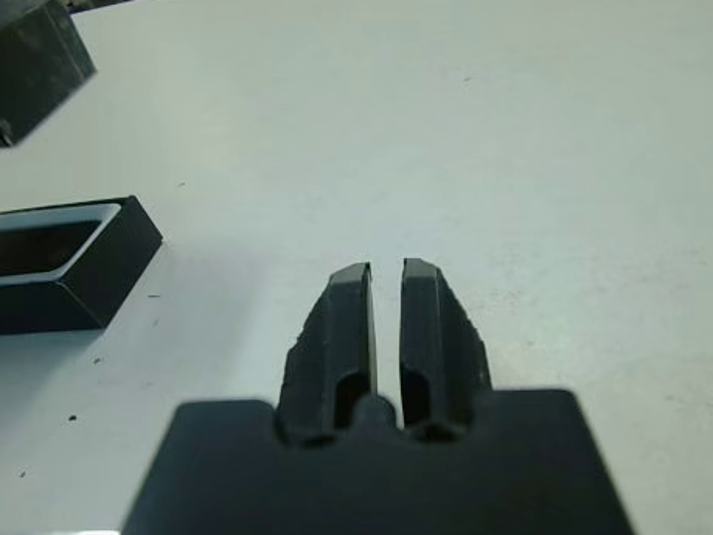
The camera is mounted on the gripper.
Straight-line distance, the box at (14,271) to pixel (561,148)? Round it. I'd say 20 cm.
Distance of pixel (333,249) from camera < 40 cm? yep
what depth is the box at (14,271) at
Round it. The box at (14,271) sits about 16 cm away.
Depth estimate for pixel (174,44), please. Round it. Depth: 44 cm.
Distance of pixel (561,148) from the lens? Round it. Close to 18 cm.
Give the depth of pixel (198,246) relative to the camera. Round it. About 19 cm.
